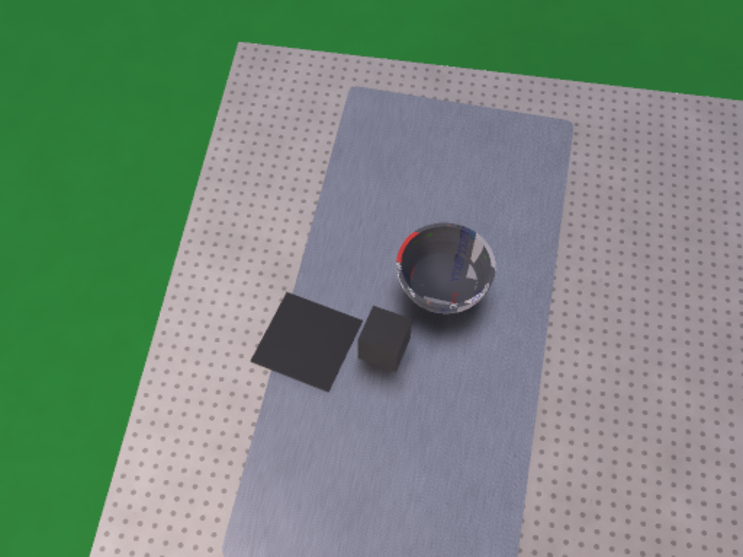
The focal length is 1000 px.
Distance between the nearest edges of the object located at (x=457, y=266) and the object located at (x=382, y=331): 2.2 cm
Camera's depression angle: 60 degrees
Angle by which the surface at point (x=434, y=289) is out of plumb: 90 degrees
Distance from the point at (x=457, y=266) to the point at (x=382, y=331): 12.5 cm
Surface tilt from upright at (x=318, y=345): 90 degrees
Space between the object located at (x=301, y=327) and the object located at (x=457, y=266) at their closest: 5.0 cm
